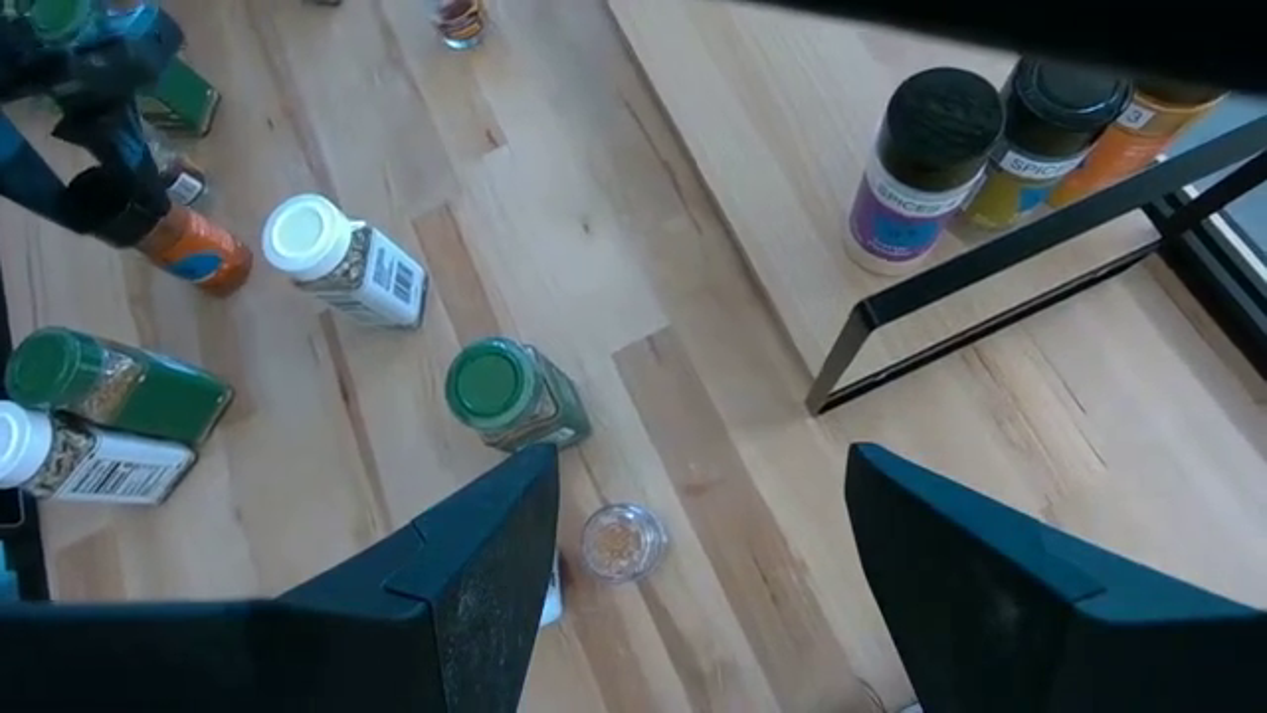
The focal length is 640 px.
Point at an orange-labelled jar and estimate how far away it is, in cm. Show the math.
Location: (187, 246)
Edge pixels: (156, 225), (245, 282)
Size in pixels = √((245 - 156)² + (282 - 225)²) = 106 px
True size ≈ 7.0 cm
Depth = focal length · true size / size in pixels = 640 · 7.0 / 106 = 42.3 cm
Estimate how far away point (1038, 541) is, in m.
0.070
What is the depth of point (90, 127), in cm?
32.3
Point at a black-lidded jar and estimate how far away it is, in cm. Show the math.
Location: (943, 115)
Edge pixels: (875, 149), (969, 194)
Size in pixels = √((969 - 875)² + (194 - 149)²) = 104 px
True size ≈ 4.4 cm
Depth = focal length · true size / size in pixels = 640 · 4.4 / 104 = 27.1 cm
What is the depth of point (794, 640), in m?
0.350
